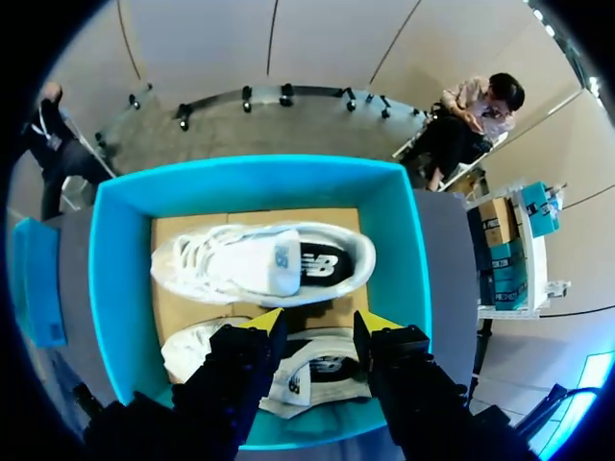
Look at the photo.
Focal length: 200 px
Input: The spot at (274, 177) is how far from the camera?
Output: 20.7cm
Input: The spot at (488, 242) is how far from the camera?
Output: 96.7cm
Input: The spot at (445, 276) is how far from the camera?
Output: 36.6cm
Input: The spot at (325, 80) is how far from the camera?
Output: 122.6cm
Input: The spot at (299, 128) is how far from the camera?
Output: 125.5cm
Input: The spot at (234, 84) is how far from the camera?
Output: 105.2cm
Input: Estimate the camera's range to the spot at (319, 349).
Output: 19.3cm
